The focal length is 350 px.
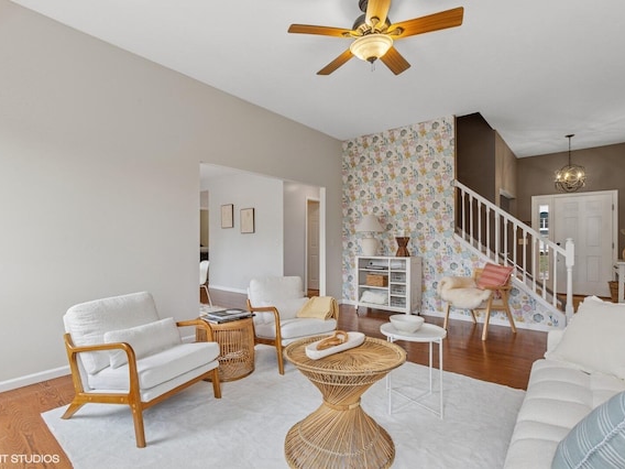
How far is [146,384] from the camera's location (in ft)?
6.80

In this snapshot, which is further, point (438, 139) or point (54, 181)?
point (438, 139)

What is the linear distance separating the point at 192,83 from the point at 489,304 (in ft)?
13.8

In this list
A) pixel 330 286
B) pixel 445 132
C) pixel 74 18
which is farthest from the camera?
pixel 330 286

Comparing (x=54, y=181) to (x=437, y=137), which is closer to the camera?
(x=54, y=181)

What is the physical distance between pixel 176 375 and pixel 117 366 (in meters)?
0.35

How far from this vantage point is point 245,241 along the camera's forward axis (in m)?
7.52

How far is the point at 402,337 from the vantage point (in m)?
2.38

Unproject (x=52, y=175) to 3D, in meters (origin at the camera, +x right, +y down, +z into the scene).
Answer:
(-2.13, -0.48, 2.94)

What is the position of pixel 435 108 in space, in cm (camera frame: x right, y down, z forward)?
(167, -171, 473)

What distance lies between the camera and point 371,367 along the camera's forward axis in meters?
1.82

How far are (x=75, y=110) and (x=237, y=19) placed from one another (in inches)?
62.8

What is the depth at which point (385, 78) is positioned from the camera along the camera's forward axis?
3.86 meters

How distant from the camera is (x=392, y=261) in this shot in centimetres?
540

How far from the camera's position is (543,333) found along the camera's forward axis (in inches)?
169

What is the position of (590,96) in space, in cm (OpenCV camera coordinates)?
(344, -171, 427)

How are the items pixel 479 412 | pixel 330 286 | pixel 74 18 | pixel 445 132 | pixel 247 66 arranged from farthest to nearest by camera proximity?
pixel 330 286 > pixel 445 132 > pixel 247 66 > pixel 74 18 > pixel 479 412

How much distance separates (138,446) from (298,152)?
13.9 feet

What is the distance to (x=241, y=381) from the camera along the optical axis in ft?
9.39

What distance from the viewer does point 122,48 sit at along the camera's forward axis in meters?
3.36

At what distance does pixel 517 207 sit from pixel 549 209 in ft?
1.94

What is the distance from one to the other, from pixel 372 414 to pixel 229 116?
3592 mm

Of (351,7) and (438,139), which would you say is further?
(438,139)
